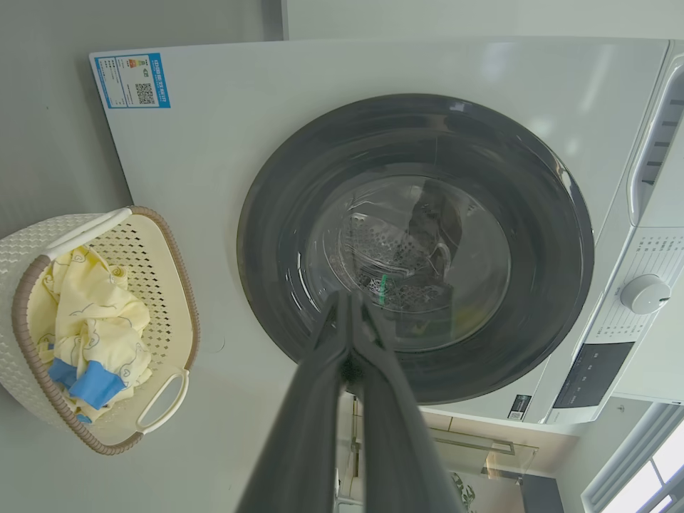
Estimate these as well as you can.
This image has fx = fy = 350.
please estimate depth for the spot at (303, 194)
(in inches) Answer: ~18.9 inches
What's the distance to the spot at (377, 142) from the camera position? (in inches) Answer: ~16.4 inches
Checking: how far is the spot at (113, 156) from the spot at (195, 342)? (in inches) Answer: ~12.7 inches
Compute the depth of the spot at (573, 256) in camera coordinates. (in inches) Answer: ~17.0 inches
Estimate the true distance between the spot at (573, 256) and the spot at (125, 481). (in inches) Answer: ~34.3 inches
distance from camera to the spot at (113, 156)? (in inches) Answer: ~21.6 inches
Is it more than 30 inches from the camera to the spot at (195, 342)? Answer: no
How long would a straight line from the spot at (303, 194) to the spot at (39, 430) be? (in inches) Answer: ~20.0 inches
